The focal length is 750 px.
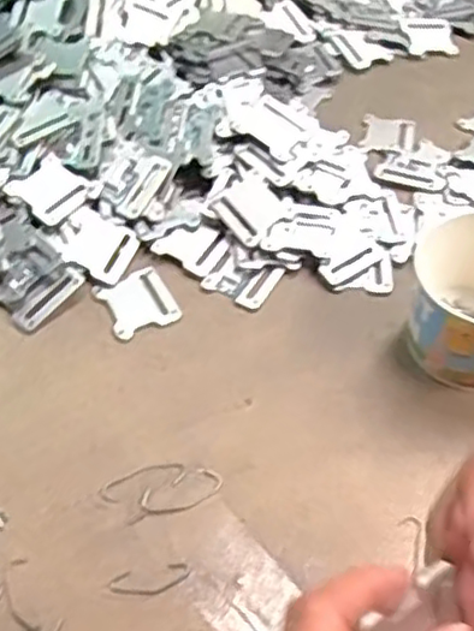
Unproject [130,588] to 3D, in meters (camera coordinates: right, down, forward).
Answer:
(-0.054, 0.139, 0.383)

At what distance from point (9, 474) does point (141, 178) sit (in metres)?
0.226

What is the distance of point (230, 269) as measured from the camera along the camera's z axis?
51.5 centimetres

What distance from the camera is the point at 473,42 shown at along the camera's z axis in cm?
70.6

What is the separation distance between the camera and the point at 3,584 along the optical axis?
383mm

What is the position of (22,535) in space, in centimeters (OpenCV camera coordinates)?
(-11.2, 11.6, 39.9)

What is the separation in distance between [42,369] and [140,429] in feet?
0.247

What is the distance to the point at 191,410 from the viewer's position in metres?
0.449

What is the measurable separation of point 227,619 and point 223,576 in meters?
0.022

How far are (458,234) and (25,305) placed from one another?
0.281 metres

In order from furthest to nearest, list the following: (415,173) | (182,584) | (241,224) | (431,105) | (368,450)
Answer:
(431,105) > (415,173) > (241,224) > (368,450) > (182,584)

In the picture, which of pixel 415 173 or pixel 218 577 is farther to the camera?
pixel 415 173

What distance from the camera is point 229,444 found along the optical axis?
434 millimetres

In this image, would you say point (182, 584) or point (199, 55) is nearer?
point (182, 584)

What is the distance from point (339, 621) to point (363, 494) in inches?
8.90

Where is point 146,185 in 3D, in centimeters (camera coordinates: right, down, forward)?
(-6.4, -9.2, 53.9)

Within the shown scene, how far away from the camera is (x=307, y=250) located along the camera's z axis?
51.6cm

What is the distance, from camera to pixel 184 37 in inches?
23.65

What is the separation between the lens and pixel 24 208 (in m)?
0.525

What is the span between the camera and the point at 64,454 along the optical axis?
43.0cm

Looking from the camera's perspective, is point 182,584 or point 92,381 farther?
point 92,381

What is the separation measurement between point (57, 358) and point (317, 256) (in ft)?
0.606

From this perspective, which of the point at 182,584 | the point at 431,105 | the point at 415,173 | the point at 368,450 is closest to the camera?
the point at 182,584
